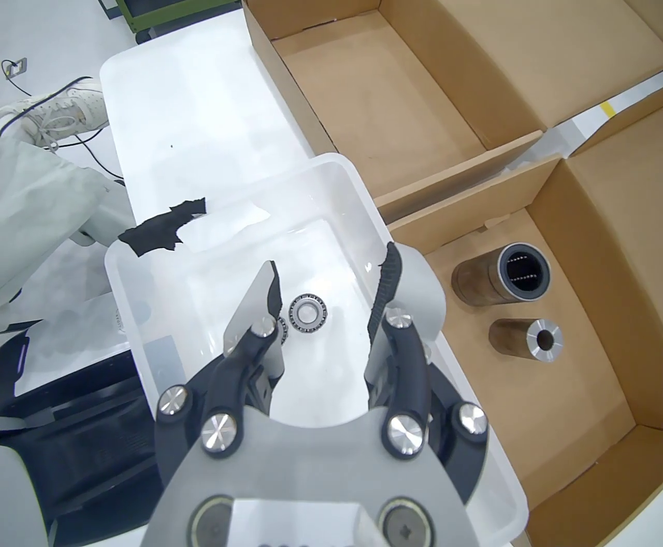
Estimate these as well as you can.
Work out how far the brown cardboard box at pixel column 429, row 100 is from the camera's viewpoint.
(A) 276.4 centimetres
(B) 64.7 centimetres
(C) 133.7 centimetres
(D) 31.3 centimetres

(D)

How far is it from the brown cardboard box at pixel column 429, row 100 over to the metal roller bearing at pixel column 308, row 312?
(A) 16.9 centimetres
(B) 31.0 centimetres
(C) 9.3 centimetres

(B)

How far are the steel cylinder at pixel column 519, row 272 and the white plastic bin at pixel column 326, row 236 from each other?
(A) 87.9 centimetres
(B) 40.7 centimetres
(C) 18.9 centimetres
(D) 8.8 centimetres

(C)

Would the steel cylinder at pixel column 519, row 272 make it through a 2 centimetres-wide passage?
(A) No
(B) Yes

(A)

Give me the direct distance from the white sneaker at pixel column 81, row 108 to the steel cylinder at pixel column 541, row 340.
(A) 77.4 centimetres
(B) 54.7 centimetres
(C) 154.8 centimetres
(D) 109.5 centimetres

(A)

